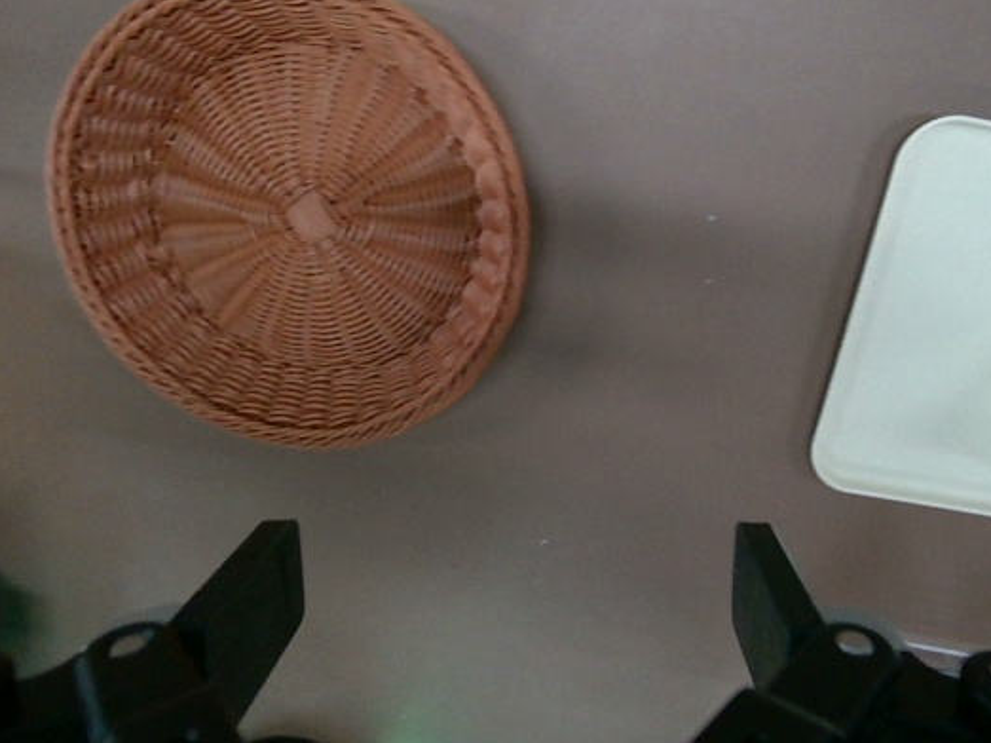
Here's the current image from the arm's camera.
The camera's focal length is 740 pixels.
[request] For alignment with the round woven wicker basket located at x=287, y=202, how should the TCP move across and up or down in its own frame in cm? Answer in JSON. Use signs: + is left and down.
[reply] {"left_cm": 17.7, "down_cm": -6.0}
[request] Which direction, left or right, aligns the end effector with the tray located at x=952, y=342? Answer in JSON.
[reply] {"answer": "right"}
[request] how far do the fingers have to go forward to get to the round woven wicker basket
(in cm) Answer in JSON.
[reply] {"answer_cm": 33.3}
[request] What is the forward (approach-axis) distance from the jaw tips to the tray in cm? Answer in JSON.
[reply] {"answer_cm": 33.3}
